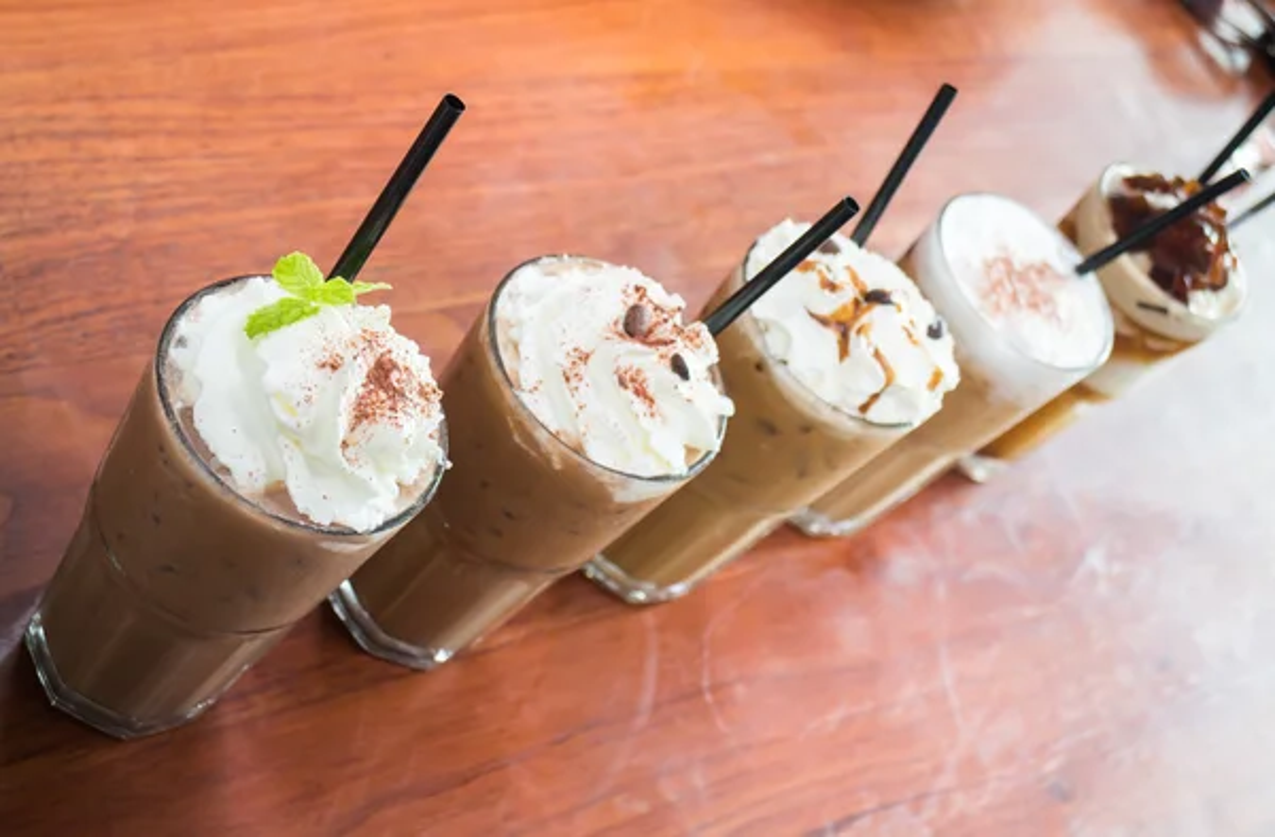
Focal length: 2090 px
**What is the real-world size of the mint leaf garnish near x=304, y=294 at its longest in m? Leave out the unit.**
0.040

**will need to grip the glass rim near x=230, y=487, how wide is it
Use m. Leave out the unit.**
0.079

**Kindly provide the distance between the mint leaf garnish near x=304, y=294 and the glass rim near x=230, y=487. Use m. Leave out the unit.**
0.059

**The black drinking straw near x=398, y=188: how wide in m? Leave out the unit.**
0.006

